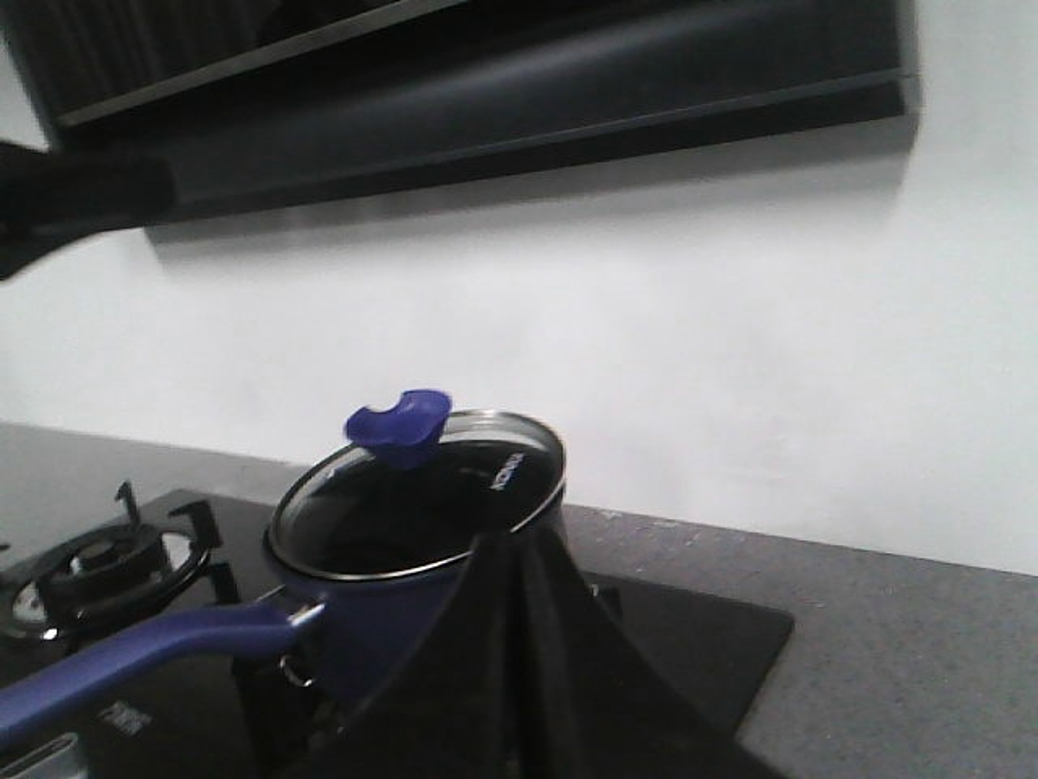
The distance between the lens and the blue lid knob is 43.1cm.
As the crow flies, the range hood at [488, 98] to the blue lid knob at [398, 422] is 28.2cm.
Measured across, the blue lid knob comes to 5.5cm.
